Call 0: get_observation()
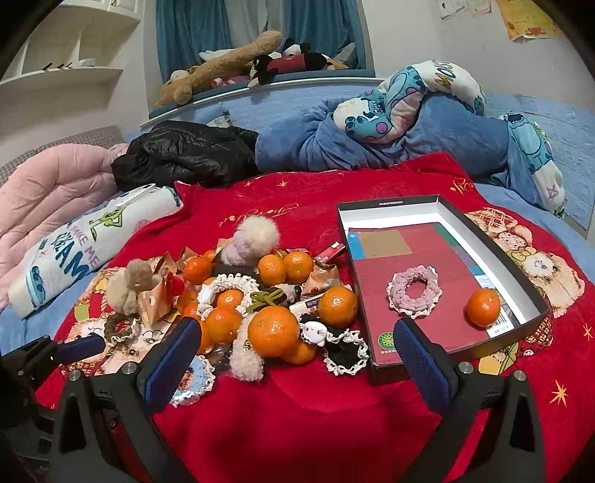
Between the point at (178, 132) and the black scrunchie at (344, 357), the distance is 945 millimeters.
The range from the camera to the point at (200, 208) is 616 millimeters.
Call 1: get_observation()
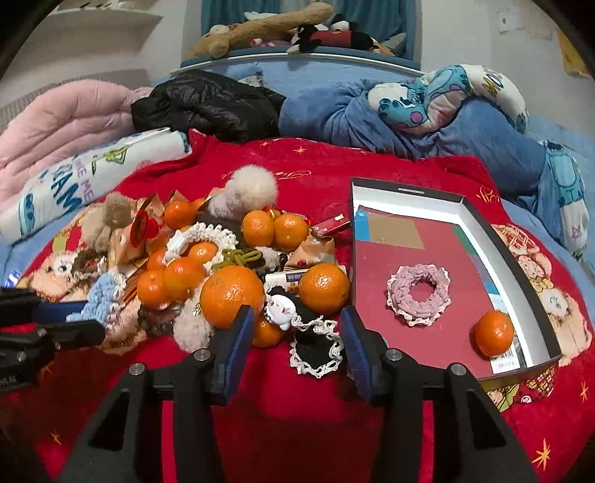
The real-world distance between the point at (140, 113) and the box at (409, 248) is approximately 1158 millimeters.
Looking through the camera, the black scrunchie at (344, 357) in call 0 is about 176 millimeters away.
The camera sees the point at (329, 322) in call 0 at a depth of 207 millimeters.
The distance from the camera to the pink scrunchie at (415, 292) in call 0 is 233 millimeters.
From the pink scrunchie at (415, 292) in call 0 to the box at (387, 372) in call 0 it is 117 millimeters.
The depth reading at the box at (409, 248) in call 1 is 251 millimeters.
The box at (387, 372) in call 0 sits 148 millimeters from the camera.
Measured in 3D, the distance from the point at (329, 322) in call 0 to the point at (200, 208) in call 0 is 548 millimeters.
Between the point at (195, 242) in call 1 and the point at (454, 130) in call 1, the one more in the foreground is the point at (195, 242) in call 1.
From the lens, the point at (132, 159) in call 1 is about 411 millimeters away.
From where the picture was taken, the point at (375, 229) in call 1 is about 281 millimeters away.
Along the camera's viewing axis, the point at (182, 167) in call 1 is 493 millimeters out.
